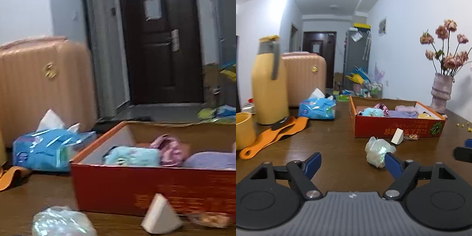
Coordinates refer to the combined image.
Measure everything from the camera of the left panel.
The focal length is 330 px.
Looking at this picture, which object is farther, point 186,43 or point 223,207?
point 186,43

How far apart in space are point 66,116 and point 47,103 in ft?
0.163

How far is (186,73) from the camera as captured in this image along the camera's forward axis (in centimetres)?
482.2

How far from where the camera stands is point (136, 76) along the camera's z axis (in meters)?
5.017

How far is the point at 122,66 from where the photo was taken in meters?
4.921

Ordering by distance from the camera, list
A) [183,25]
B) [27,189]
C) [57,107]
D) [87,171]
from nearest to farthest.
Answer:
1. [87,171]
2. [27,189]
3. [57,107]
4. [183,25]

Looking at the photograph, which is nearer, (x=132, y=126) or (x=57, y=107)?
(x=132, y=126)

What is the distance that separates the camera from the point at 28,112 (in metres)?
0.704

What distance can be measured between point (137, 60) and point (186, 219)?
468.4 centimetres

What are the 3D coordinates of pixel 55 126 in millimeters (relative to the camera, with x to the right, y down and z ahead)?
(-116, 15, 612)

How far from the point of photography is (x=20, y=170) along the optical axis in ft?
1.848

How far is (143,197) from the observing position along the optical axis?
0.396 meters

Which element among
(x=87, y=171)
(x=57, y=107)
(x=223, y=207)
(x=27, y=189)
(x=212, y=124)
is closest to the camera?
(x=223, y=207)

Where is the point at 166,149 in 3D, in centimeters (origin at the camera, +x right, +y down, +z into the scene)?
(7.3, 4.7, 48.9)

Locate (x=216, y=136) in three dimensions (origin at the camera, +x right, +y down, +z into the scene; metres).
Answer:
(0.175, 0.030, 0.568)

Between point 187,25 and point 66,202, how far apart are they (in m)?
4.580

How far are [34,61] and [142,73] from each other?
438.1 cm

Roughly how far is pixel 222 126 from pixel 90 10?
3697mm

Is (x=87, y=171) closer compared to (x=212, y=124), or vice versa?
(x=87, y=171)

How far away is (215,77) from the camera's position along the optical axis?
430.8 cm

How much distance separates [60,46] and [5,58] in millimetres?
128

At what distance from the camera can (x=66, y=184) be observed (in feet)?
1.735

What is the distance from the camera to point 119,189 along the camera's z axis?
40.5 centimetres
